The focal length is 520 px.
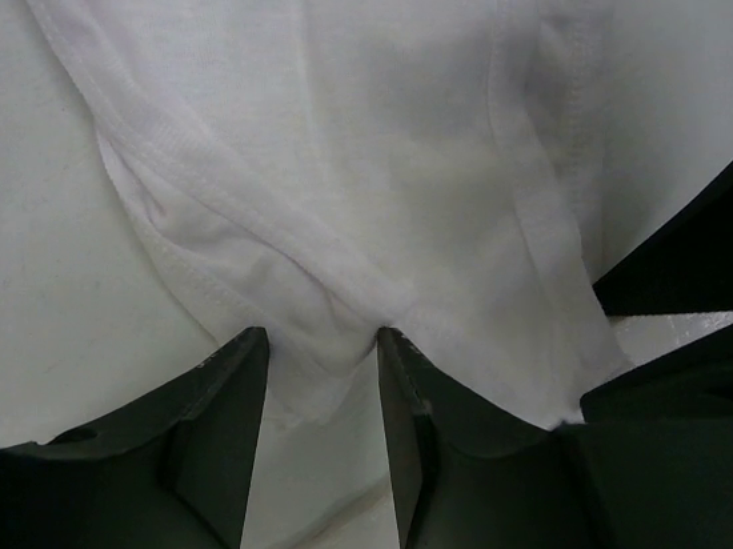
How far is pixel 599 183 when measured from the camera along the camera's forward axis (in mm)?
177

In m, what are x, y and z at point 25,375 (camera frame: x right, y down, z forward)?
(-0.095, 0.028, 0.138)

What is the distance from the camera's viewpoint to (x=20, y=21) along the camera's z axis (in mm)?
128

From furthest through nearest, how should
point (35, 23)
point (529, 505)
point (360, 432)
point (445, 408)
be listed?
point (360, 432), point (35, 23), point (445, 408), point (529, 505)

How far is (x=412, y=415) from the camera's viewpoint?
0.08 metres

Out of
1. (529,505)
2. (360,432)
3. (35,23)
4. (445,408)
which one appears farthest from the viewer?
(360,432)

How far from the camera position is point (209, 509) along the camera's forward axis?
85 millimetres

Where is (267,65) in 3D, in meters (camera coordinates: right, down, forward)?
(-0.028, -0.059, 0.145)

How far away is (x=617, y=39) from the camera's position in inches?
6.80

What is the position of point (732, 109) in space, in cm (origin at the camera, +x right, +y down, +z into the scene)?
(12.8, -5.8, 18.9)

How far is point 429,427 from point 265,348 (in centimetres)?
7.7

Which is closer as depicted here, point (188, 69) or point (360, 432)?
point (188, 69)

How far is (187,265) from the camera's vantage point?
0.14m

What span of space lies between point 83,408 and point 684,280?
18.3cm

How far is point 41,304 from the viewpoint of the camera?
0.14 meters

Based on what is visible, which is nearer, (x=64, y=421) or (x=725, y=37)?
(x=64, y=421)

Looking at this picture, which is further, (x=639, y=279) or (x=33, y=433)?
(x=639, y=279)

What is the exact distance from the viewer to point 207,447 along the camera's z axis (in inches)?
3.28

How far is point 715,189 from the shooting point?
145 mm

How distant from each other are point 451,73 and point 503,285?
67 mm

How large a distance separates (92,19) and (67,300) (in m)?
0.07

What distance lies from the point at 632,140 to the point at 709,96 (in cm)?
3.4
